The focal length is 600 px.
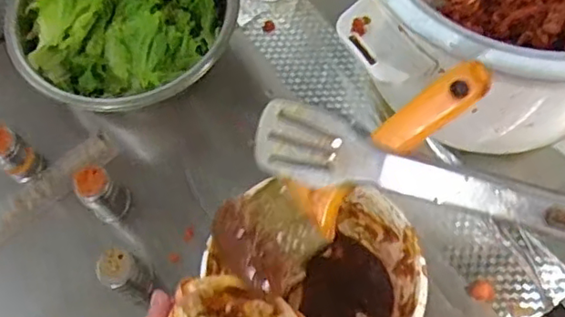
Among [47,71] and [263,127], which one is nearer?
[263,127]

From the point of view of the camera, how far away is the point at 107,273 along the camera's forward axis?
23.30 inches

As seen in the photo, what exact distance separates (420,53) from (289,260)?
270 millimetres

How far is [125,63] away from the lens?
714mm

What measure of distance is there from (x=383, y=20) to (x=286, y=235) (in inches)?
11.00

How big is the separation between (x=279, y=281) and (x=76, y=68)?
1.587ft

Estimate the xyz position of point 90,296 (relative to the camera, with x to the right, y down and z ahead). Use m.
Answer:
(-0.205, 0.148, 0.637)

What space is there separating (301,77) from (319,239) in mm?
442

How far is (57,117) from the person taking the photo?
0.857m

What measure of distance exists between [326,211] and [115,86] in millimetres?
452

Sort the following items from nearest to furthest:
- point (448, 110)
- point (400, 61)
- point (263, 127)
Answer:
point (448, 110) → point (263, 127) → point (400, 61)

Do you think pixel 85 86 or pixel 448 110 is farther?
pixel 85 86

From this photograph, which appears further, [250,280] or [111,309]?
[111,309]

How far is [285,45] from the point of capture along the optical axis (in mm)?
774

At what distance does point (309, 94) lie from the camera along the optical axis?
2.447 ft

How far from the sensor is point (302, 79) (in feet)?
2.469

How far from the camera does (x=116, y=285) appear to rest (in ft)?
1.945

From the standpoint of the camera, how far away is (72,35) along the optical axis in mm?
714

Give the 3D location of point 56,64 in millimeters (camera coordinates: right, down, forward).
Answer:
(-271, -113, 712)

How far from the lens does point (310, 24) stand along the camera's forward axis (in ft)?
2.564

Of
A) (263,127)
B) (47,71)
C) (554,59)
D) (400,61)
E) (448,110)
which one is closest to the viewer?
(448,110)

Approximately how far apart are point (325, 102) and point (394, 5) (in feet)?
0.807

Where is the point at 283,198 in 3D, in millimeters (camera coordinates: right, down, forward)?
(1, 22, 337)
